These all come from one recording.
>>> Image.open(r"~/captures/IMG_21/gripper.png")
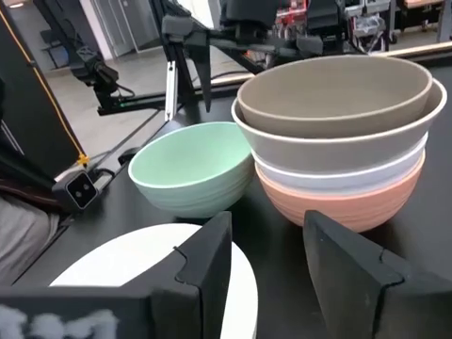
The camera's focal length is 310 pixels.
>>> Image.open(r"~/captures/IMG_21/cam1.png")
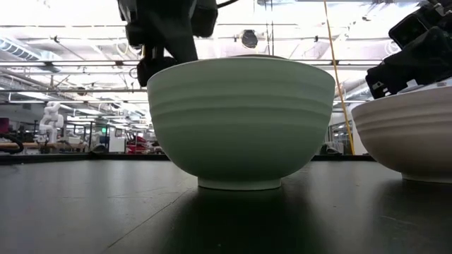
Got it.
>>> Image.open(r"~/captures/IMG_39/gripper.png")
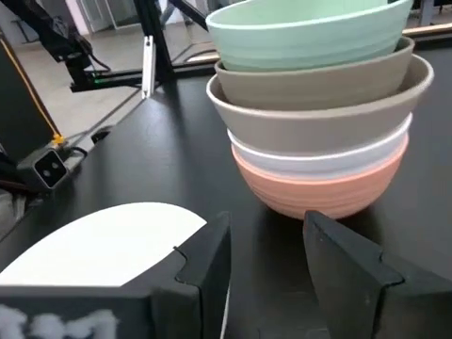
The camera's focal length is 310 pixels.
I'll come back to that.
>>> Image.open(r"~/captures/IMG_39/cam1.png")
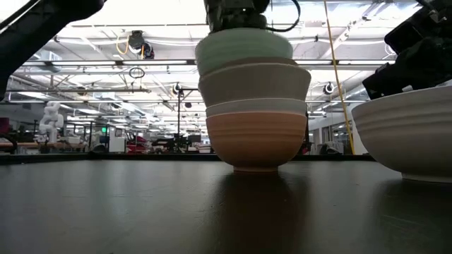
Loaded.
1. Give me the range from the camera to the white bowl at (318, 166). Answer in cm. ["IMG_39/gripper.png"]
Estimated at 17.6 cm.
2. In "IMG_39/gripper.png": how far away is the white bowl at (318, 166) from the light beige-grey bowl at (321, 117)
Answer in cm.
They're about 3.4 cm apart.
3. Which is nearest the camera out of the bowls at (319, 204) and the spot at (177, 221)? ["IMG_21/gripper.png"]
The bowls at (319, 204) are closer to the camera.
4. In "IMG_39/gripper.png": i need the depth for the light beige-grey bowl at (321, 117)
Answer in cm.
The depth is 15.4 cm.
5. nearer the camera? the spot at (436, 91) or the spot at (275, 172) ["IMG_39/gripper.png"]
It's the spot at (275, 172).
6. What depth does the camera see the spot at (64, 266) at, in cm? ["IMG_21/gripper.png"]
30.0 cm.
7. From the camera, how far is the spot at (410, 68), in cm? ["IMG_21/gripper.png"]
Around 21.7 cm.
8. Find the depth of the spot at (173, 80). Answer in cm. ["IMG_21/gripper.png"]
61.3 cm from the camera.
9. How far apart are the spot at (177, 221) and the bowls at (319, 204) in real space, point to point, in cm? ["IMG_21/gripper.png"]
About 15.8 cm.
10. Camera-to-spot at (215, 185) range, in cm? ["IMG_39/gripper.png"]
29.3 cm or so.
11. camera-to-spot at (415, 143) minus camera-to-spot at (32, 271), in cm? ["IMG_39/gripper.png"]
It's 8.2 cm deeper.
